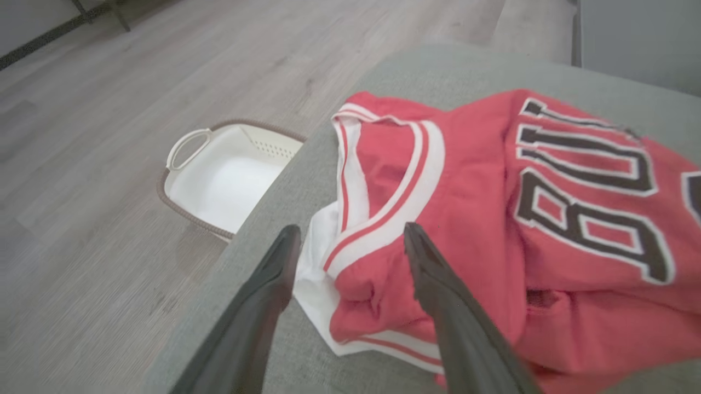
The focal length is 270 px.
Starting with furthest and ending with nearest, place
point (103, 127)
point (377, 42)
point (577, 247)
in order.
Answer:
point (377, 42) > point (103, 127) > point (577, 247)

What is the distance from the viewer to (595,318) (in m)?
0.10

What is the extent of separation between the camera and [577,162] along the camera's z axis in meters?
0.12

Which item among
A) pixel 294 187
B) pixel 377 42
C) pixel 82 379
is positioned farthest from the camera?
pixel 377 42

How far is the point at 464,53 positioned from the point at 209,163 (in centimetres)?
51.7

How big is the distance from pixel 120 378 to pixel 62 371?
0.13m

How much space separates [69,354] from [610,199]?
792mm

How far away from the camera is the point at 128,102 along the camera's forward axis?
90.0 cm

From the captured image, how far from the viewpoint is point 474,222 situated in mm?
123

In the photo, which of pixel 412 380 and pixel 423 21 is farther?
pixel 423 21

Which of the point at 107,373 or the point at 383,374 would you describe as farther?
the point at 107,373

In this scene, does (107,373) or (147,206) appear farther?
(147,206)

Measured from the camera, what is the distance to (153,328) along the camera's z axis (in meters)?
0.49

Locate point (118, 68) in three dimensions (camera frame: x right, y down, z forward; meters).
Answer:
(-0.939, -0.568, 1.034)

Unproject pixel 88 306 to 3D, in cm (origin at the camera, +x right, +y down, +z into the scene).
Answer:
(-53.8, 20.1, 52.2)

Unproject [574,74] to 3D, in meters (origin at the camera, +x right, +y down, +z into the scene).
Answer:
(0.217, -0.131, 0.248)

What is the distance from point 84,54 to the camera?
111.6 cm

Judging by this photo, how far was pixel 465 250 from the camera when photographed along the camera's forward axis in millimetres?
119

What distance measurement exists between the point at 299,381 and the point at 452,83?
271 mm

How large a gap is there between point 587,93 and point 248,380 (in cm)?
31.9

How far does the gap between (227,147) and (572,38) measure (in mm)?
1347

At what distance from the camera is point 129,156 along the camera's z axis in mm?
755

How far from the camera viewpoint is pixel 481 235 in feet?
0.39
